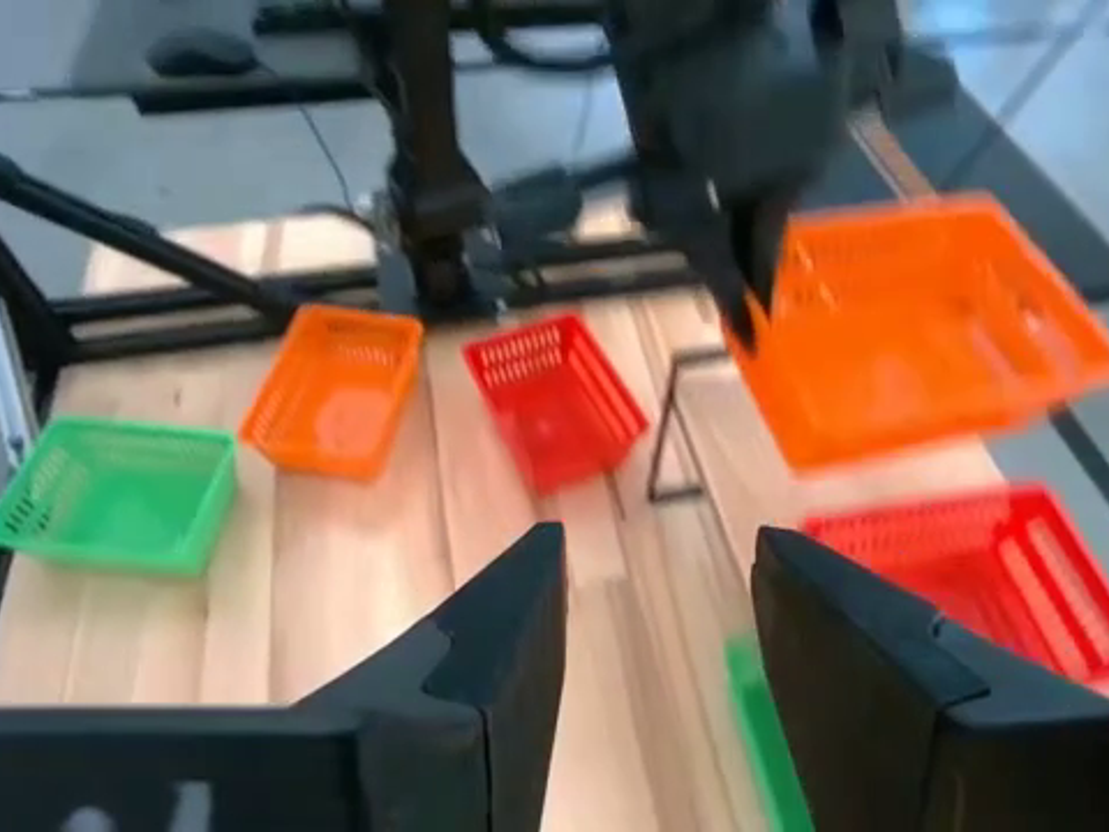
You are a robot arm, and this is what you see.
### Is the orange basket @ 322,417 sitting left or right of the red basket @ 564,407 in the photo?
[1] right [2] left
[2]

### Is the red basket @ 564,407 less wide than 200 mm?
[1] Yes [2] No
[1]

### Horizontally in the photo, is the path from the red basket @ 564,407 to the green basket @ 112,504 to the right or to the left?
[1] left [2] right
[1]

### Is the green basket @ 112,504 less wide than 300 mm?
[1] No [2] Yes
[2]

